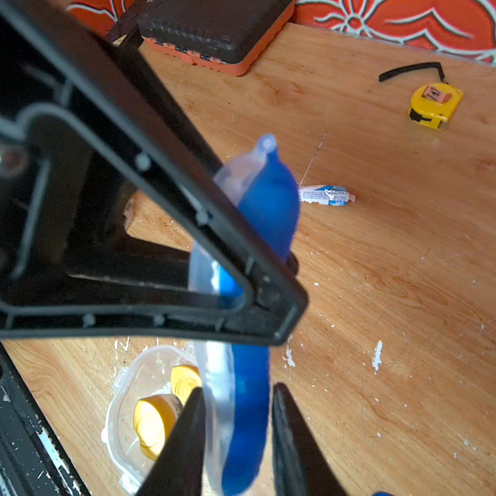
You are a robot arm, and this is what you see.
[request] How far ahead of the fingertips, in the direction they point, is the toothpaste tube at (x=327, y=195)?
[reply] The toothpaste tube at (x=327, y=195) is 28.3 cm ahead.
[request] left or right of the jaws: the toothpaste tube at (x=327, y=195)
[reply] Looks like right.
